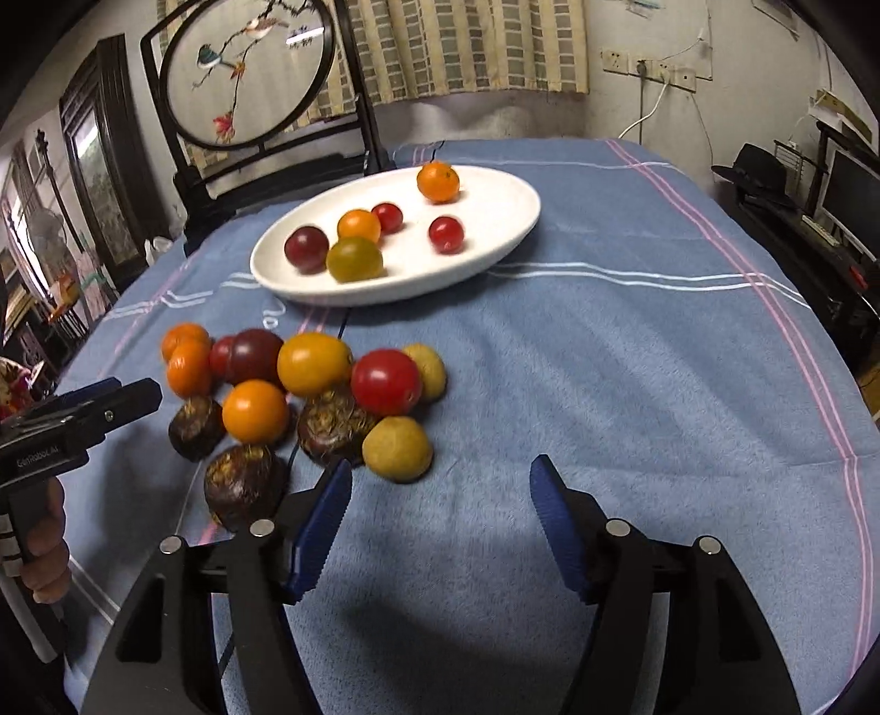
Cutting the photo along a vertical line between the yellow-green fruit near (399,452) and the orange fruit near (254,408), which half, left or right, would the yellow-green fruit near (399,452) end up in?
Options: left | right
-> right
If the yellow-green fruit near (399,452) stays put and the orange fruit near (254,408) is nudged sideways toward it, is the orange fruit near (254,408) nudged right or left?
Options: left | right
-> right
